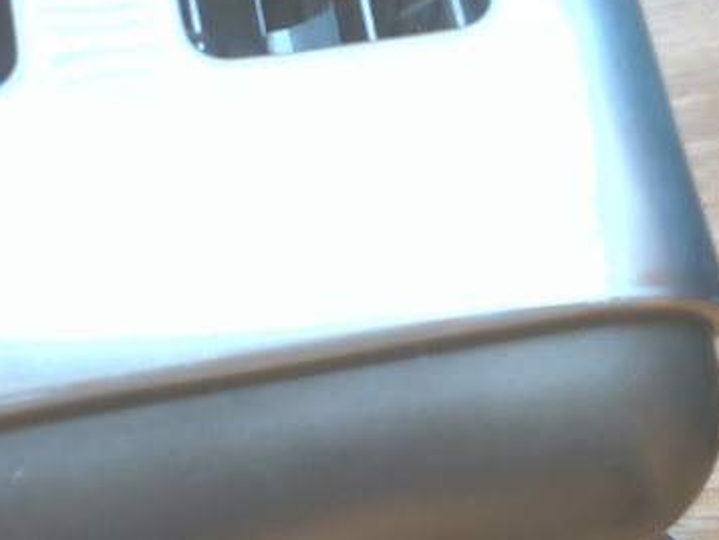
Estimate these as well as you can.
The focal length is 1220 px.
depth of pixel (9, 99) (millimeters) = 136
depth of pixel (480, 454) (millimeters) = 134
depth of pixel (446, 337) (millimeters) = 133
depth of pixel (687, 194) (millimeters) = 146
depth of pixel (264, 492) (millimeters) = 129
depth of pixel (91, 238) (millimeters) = 131
